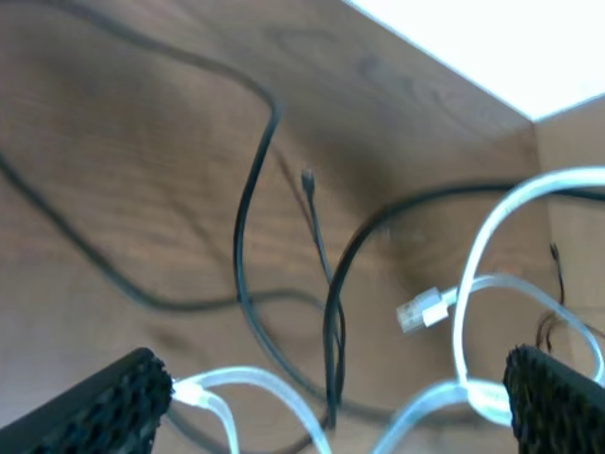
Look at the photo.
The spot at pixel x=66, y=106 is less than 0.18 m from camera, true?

no

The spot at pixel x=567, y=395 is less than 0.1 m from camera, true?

yes

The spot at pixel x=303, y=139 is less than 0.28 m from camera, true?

no

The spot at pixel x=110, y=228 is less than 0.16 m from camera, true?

no

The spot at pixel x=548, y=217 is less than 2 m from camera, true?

yes

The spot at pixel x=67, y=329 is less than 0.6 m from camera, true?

yes

